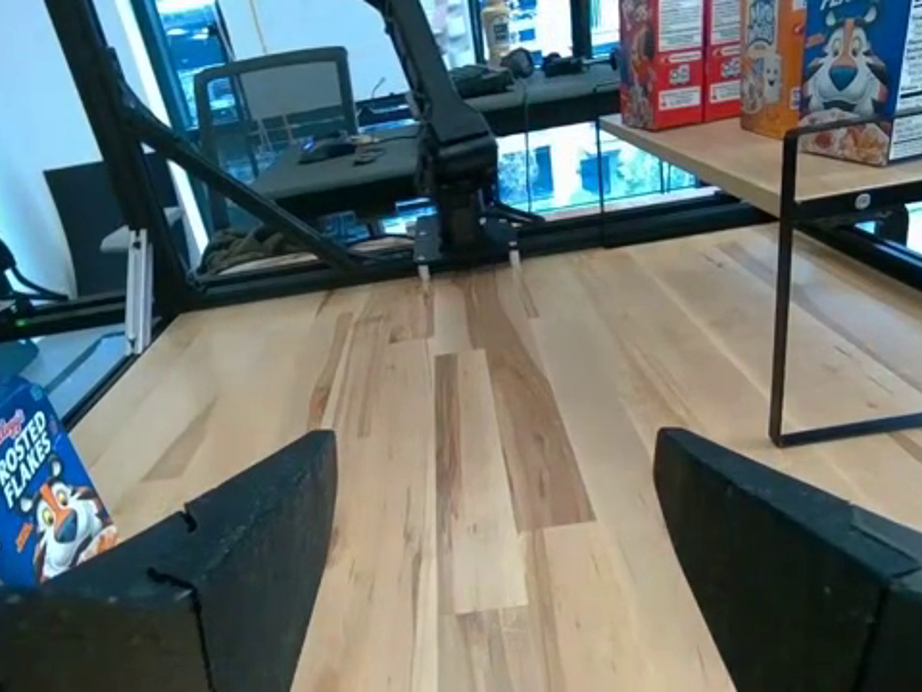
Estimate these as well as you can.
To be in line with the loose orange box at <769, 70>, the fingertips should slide 21 centimeters right.
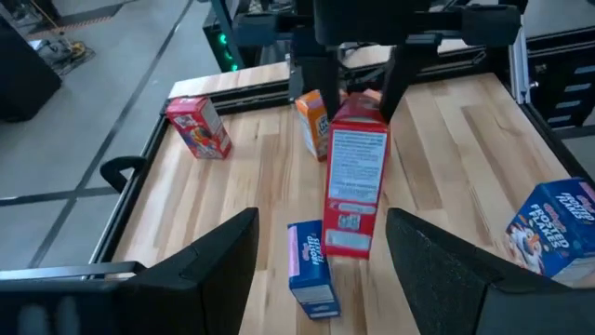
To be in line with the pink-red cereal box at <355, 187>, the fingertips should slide 3 centimeters right.
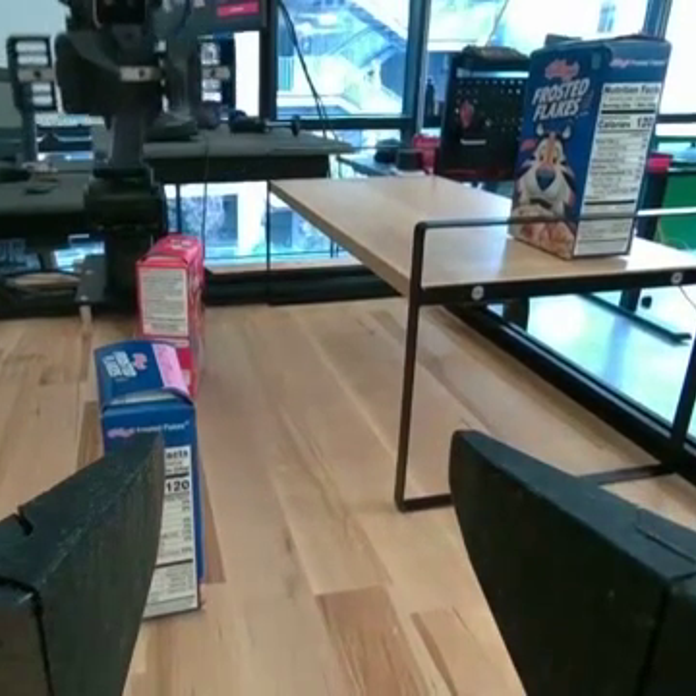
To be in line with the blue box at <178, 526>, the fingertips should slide 5 centimeters left.
